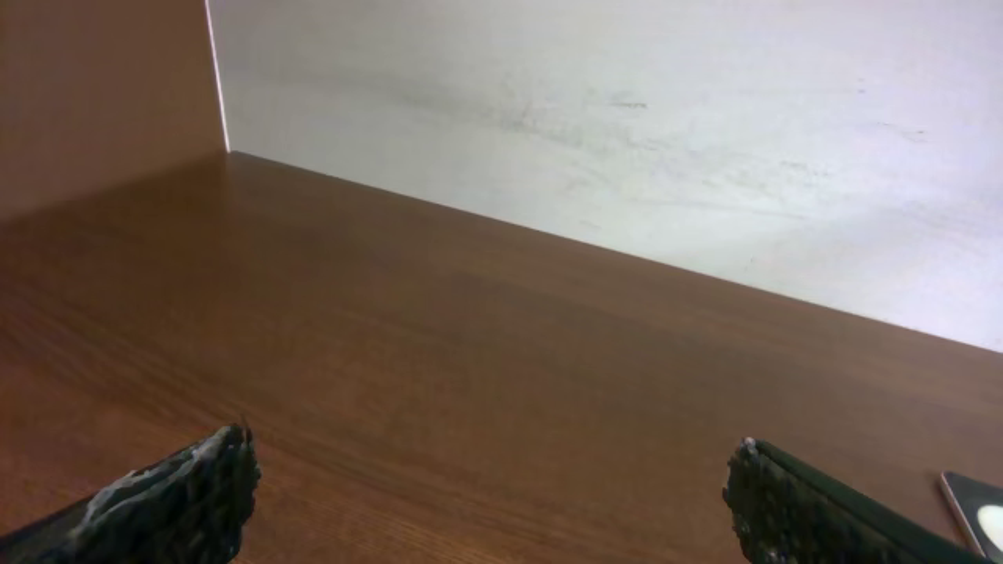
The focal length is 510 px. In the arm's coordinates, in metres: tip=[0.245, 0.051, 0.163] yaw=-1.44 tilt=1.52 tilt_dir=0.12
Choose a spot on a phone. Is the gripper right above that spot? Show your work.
Phone: at (974, 495)
Spot straight below the gripper: below the picture
Gap right in the picture ≈ 0.357 m
Gap up in the picture ≈ 0.167 m
Picture right, in the arm's axes = (cos(yaw), sin(yaw)) = (cos(-1.44), sin(-1.44)) = (0.130, -0.991)
Picture up, in the arm's axes = (-sin(yaw), cos(yaw)) = (0.991, 0.130)
Move = gap right × picture right + gap up × picture up = 0.357 × (0.130, -0.991) + 0.167 × (0.991, 0.130) = (0.212, -0.332) m
Goal = tip + move = (0.245, 0.051) + (0.212, -0.332) = (0.457, -0.281) m
Length of the move = √(0.212² + (-0.332)²) = 0.394 m
Lined up (within 0.02 m)? 0.394 ≥ 0.02, so no
